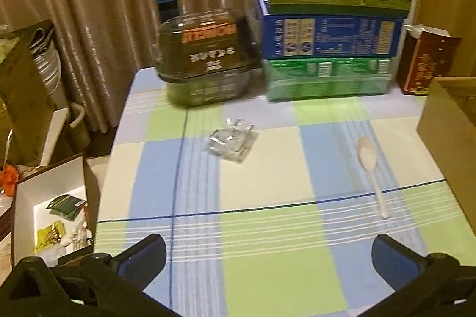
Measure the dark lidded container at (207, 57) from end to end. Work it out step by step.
True span ~ 18.1 cm
Endpoints: (155, 67), (252, 49)
Span in the image = sqrt((252 - 155)**2 + (67 - 49)**2) = 99 px
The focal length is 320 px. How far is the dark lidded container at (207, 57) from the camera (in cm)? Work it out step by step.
Depth = focal length * true span / span in the image = 320 * 18.1 / 99 = 58.5 cm
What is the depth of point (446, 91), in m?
0.455
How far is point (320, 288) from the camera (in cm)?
37.3
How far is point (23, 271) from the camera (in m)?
0.069
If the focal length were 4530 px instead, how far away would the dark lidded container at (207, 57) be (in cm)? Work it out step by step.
Depth = focal length * true span / span in the image = 4530 * 18.1 / 99 = 828.2 cm
